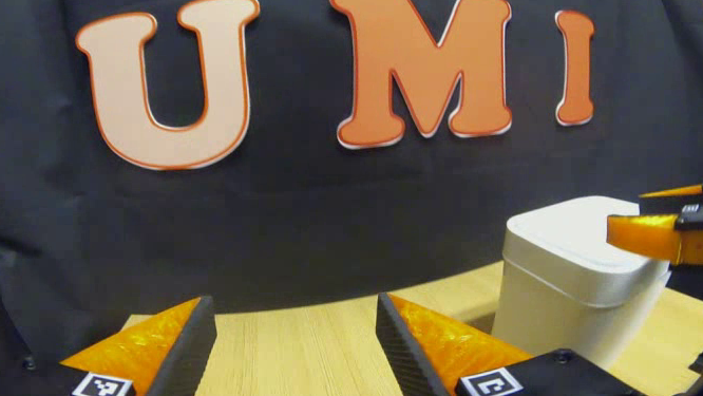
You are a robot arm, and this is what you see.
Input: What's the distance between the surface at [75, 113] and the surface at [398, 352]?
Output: 23.1 in
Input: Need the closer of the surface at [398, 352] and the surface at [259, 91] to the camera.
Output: The surface at [398, 352]
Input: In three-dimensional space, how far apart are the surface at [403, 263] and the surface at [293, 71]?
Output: 17.4 in
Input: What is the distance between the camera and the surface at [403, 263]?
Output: 25.4 in
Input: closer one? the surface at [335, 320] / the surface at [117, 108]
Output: The surface at [117, 108]
